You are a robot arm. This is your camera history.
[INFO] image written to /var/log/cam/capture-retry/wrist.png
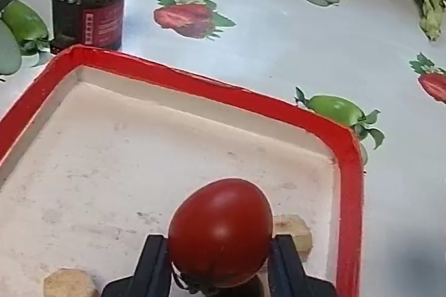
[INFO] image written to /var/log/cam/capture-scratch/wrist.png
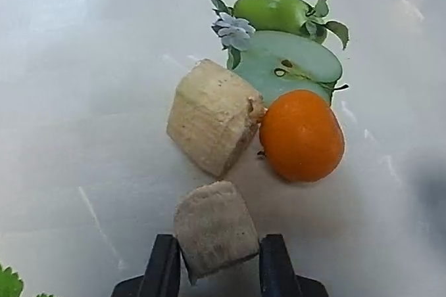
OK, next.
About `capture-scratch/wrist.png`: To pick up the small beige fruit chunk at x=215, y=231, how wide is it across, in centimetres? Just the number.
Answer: 2.3
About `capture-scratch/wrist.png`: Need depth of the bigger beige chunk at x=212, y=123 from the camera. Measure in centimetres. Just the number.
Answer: 13.6
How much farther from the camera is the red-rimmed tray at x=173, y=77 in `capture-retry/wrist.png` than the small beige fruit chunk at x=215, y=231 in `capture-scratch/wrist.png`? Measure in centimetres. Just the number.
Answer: 14.5
